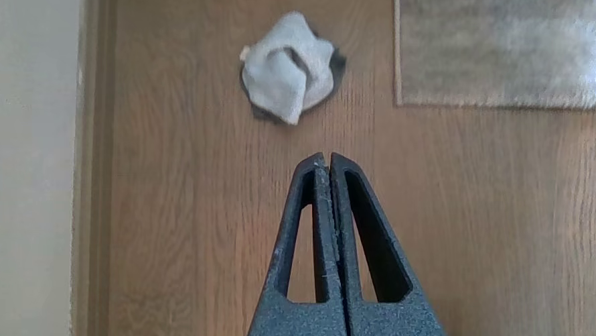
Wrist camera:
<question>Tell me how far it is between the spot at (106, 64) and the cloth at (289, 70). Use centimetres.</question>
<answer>It comes to 25.5 centimetres.</answer>
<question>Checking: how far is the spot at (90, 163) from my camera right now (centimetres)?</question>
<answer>Maybe 55.2 centimetres.</answer>
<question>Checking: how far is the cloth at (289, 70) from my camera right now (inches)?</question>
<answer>Maybe 22.1 inches.</answer>
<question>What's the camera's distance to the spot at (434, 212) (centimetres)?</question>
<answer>Depth: 62.0 centimetres.</answer>
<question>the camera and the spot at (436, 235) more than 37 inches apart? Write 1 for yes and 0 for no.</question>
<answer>0</answer>
